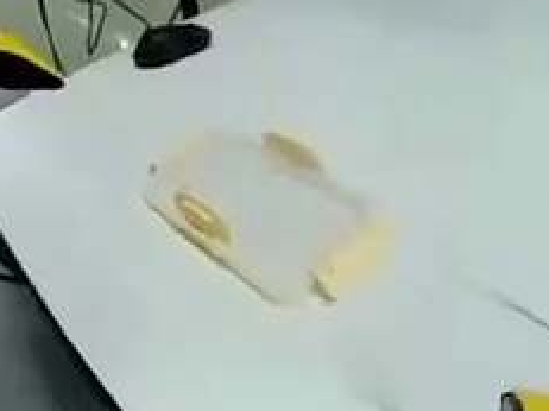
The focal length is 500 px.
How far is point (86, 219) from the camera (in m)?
0.396
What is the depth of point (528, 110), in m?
0.429
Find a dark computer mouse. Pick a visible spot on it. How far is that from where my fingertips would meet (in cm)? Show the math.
Where the fingertips would meet: pixel (266, 349), depth ≈ 12.8 cm
Dark computer mouse: pixel (167, 43), depth ≈ 59.9 cm
Forward = object depth - fingertip depth = 59.9 - 12.8 = 47.1 cm
Right of the fingertips ≈ -8.1 cm
Down from the fingertips ≈ -17.9 cm
Distance = sqrt(forward^2 + right^2 + down^2) = sqrt(47.1^2 + (-8.1)^2 + (-17.9)^2) = 51.0 cm
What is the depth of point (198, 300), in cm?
31.7
